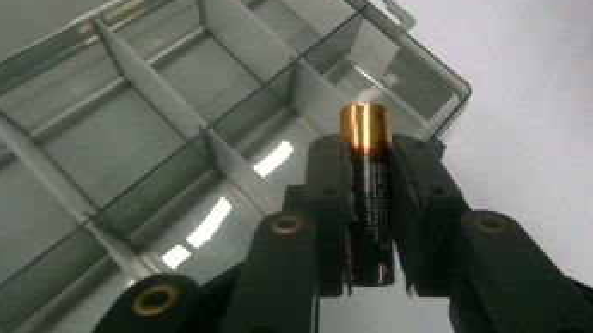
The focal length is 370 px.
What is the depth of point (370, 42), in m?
0.192
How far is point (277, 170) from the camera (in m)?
0.178
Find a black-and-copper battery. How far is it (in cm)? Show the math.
Position in the image: (363, 121)
Edge pixels: (363, 103), (372, 285)
Span in pixels = √((372 − 363)² + (285 − 103)²) = 182 px
Real span ≈ 4.7 cm
Distance from the camera = focal length × real span ÷ span in pixels = 370 × 4.7 ÷ 182 = 9.6 cm
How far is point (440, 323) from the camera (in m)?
0.167
